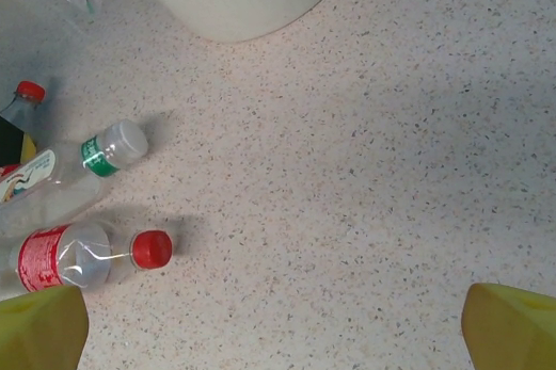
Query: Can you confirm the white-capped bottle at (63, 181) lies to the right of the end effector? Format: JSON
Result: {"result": false}
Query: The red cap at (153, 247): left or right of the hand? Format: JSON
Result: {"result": "left"}
